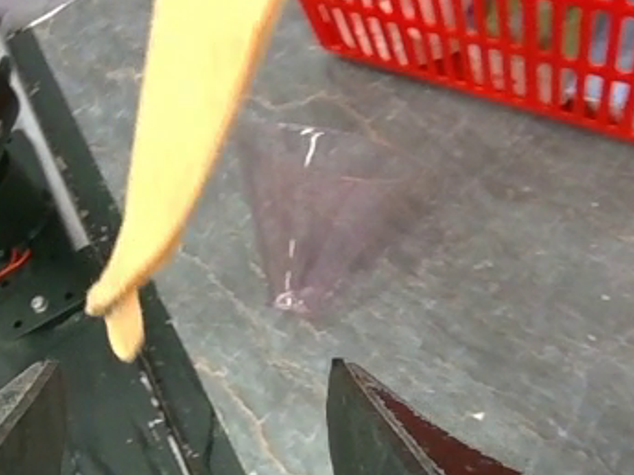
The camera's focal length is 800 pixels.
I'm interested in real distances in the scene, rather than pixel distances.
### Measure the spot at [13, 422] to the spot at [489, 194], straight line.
432 mm.

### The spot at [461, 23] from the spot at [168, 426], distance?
295 mm.

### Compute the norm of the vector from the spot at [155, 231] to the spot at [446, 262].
389 mm.

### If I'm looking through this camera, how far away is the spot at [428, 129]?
547 mm.

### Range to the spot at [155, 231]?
110 mm.

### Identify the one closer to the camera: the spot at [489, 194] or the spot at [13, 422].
The spot at [13, 422].

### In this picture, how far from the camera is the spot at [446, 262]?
486 mm.

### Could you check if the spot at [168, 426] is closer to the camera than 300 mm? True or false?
False.

